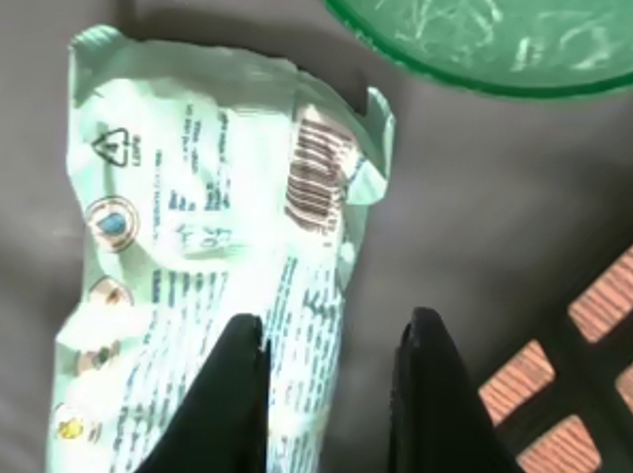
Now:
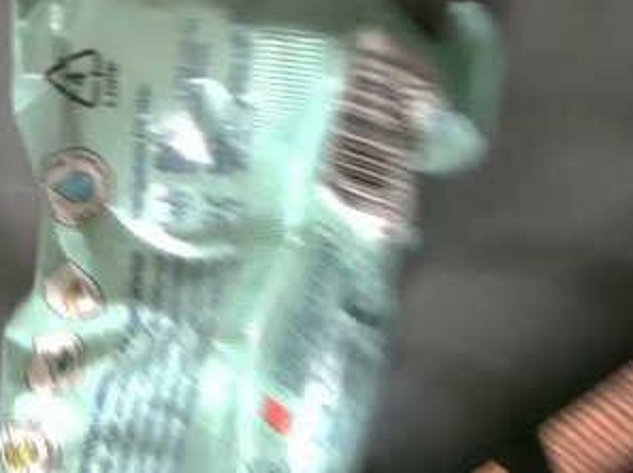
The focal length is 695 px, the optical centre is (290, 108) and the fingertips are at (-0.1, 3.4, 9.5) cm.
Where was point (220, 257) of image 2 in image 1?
[215, 271]
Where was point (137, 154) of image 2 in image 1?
[155, 199]
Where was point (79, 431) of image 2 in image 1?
[115, 410]
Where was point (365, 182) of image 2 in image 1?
[313, 211]
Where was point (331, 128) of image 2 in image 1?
[287, 175]
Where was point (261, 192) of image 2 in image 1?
[241, 222]
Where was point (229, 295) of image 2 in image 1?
[221, 298]
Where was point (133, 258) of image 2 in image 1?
[153, 274]
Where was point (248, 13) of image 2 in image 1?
[229, 99]
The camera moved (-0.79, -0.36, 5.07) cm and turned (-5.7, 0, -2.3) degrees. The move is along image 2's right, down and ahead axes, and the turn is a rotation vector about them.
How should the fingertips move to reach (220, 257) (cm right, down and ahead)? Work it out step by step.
Same point in image 1: (215, 271)
Lens distortion: small
Without the rotation = (215, 271) rotated by (5.7, 0, 2.3) degrees = (211, 196)
Disparity in y = 196 − 257 = -61 px
Pixels from centre = 196 − 108 = 88 px
Depth = (focal length × move down − pixels from centre × move ahead) ÷ disparity = (695 × (-0.36) − 88 × 5.07) ÷ (-61) = (-250.2 − 446.16) ÷ (-61) = -696.36 ÷ (-61) = 11.4 cm
Right of the camera = (x − centre x) × depth ÷ focal length = (220 − 290) × 11.4 ÷ 695 = -1.1 cm
Down from the camera = (y − centre y) × depth ÷ focal length = (257 − 108) × 11.4 ÷ 695 = 2.4 cm
Offset = (right, down, depth) − fingertips = (-1.1, 2.4, 11.4) − (-0.1, 3.4, 9.5) = (-1.0, -1.0, 1.9) cm
Between the fingers? no
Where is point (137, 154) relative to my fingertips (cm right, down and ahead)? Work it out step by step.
Same point in image 1: (155, 199)
Lens distortion: small
Without the rotation = (155, 199) rotated by (5.7, 0, 2.3) degrees = (154, 124)
Disparity in y = 124 − 154 = -30 px
Pixels from centre = 124 − 108 = 16 px
Depth = (focal length × move down − pixels from centre × move ahead) ÷ disparity = (695 × (-0.36) − 16 × 5.07) ÷ (-30) = (-250.2 − 81.12) ÷ (-30) = -331.32 ÷ (-30) = 11.0 cm
Right of the camera = (x − centre x) × depth ÷ focal length = (137 − 290) × 11.0 ÷ 695 = -2.4 cm
Down from the camera = (y − centre y) × depth ÷ focal length = (154 − 108) × 11.0 ÷ 695 = 0.7 cm
Offset = (right, down, depth) − fingertips = (-2.4, 0.7, 11.0) − (-0.1, 3.4, 9.5) = (-2.3, -2.7, 1.5) cm
Between the fingers? no
